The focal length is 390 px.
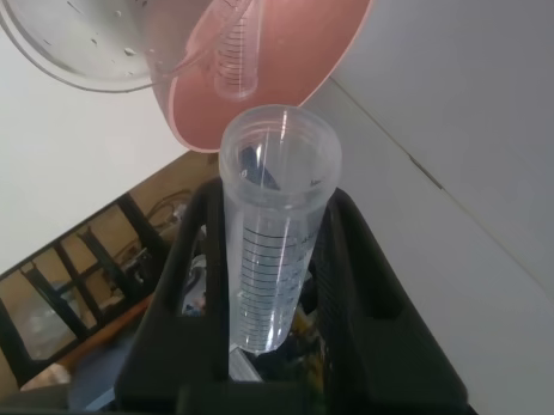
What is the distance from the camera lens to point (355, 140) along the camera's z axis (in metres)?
0.476

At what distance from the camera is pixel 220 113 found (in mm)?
281

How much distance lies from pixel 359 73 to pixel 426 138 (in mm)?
95

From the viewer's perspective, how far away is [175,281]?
0.086m

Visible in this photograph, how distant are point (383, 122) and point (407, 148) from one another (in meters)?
0.038

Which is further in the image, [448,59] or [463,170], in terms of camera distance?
[463,170]

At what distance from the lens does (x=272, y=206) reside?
103 mm

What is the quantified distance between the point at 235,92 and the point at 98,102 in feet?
0.318

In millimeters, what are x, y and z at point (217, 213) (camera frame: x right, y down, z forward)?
(-17, 2, 108)

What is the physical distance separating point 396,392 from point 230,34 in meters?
0.228

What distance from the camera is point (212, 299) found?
8.3 centimetres

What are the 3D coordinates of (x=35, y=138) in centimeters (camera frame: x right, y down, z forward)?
(-16.3, -4.7, 24.6)

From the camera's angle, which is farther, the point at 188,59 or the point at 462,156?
the point at 462,156

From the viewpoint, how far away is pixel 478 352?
49.4 centimetres

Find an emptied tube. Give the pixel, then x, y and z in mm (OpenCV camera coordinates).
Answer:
(268,232), at (-3, 7, 111)

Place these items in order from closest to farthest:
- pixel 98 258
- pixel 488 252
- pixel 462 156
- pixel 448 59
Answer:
1. pixel 448 59
2. pixel 462 156
3. pixel 488 252
4. pixel 98 258

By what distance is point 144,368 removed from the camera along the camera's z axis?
6.7cm

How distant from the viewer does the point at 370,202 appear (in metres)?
0.511
